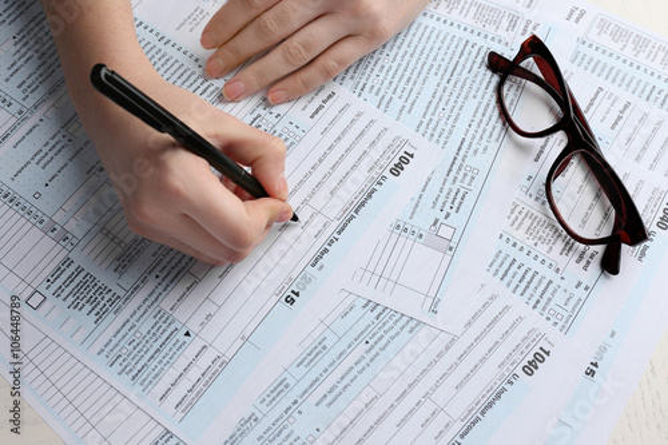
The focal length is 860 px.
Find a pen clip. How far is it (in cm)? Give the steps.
Position in the image: (123, 98)
Edge pixels: (92, 70), (169, 130)
Span in the image = sqrt((169 - 92)^2 + (130 - 70)^2) = 98 px
Physical span ≈ 4.6 cm
Distance = focal length * physical span / span in the image = 860 * 4.6 / 98 = 40.4 cm
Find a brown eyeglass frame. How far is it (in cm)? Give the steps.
Position in the image: (573, 144)
Edge pixels: (520, 48), (619, 270)
Span in the image = sqrt((619 - 520)^2 + (270 - 48)^2) = 243 px
Physical span ≈ 15.1 cm
Distance = focal length * physical span / span in the image = 860 * 15.1 / 243 = 53.4 cm
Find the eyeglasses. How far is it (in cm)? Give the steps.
Position in the image: (579, 157)
Edge pixels: (517, 55), (619, 269)
Span in the image = sqrt((619 - 517)^2 + (269 - 55)^2) = 237 px
Physical span ≈ 14.8 cm
Distance = focal length * physical span / span in the image = 860 * 14.8 / 237 = 53.7 cm
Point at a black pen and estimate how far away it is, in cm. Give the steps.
Position in the image: (171, 128)
Edge pixels: (94, 70), (297, 219)
Span in the image = sqrt((297 - 94)^2 + (219 - 70)^2) = 252 px
Physical span ≈ 12.5 cm
Distance = focal length * physical span / span in the image = 860 * 12.5 / 252 = 42.7 cm
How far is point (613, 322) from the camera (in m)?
0.51
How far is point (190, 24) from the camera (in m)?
0.58
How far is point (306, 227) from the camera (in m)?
0.53
